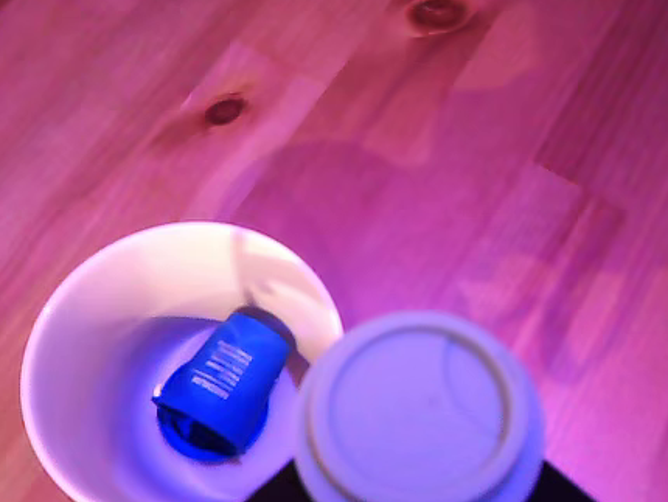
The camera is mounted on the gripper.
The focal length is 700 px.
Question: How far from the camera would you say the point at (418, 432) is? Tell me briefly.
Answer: Depth: 85 millimetres.

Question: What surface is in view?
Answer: Wood with visible knots

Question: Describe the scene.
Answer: A white, round container with a blue object bearing pale print inside it sits on a wooden surface. A pale, round object with a raised rim is at the bottom, between dark gripper parts. Pink and purple light tints the view.

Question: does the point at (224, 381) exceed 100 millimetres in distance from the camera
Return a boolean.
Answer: true

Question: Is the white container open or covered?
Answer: Open at the top

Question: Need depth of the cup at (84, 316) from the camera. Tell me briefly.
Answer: Roughly 199 millimetres from the viewpoint.

